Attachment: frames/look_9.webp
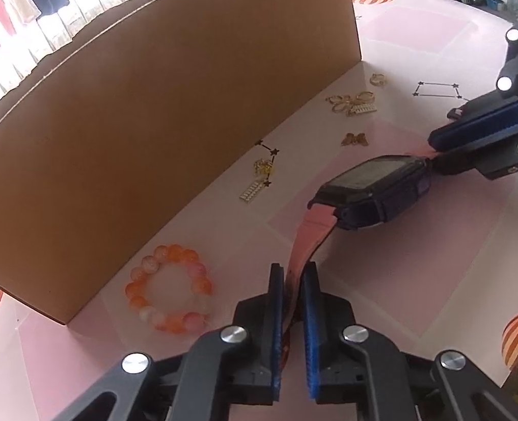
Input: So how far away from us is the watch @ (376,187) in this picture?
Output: 11.4 cm
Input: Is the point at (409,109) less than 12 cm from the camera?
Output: no
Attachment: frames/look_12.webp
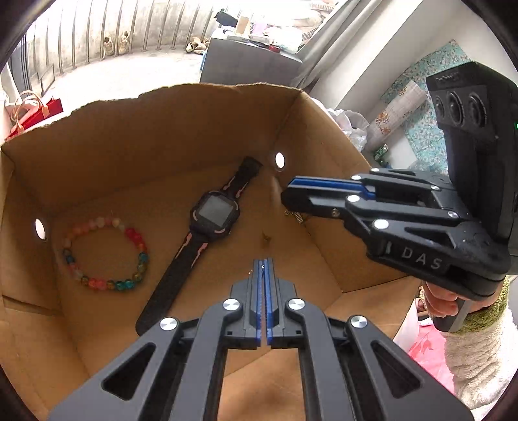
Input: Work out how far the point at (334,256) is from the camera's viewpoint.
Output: 21.7 cm
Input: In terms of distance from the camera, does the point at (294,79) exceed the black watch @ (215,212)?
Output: yes
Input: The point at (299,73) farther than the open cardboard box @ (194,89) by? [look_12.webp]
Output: 102.2 cm
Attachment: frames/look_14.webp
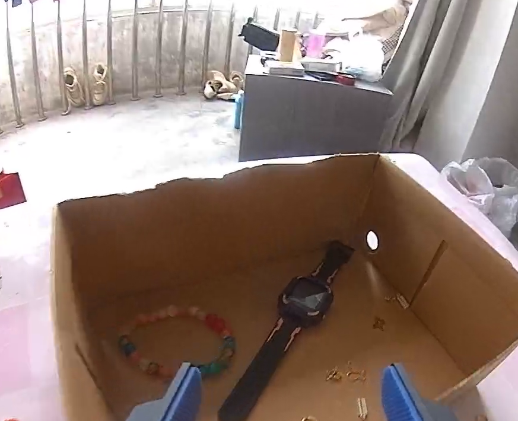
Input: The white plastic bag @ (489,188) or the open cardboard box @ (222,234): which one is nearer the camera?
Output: the open cardboard box
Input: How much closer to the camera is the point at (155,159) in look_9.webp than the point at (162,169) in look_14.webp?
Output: 138.5 cm
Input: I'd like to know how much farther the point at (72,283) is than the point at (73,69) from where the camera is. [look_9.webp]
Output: 4.8 cm
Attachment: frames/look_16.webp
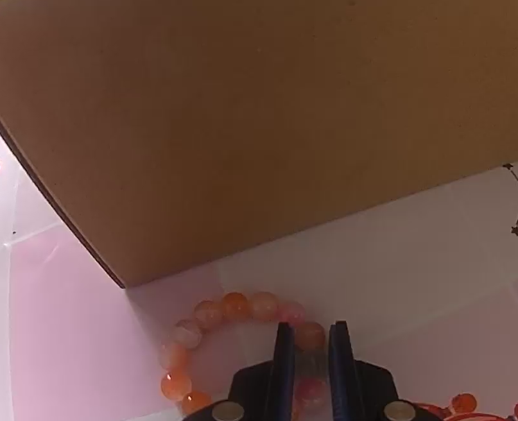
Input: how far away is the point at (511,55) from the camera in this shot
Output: 9.8 cm
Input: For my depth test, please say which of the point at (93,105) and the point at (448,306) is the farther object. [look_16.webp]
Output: the point at (448,306)
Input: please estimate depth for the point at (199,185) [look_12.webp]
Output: 21.0 cm
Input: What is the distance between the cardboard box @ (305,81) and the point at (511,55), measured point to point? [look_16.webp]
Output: 7.0 cm
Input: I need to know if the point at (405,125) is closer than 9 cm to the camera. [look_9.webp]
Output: no
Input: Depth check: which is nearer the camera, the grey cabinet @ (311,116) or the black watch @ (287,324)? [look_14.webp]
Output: the black watch
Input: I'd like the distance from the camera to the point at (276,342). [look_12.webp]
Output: 6.6 cm
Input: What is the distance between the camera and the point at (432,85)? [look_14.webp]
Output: 151.4 cm
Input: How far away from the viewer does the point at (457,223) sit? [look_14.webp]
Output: 26.5 cm
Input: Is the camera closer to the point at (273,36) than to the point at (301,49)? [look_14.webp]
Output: no
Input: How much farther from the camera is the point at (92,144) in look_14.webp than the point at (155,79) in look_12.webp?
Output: 67.9 cm
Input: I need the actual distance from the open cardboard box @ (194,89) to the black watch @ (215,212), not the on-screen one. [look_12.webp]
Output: 11.3 cm
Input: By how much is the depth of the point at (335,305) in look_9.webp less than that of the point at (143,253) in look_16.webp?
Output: 3.5 cm
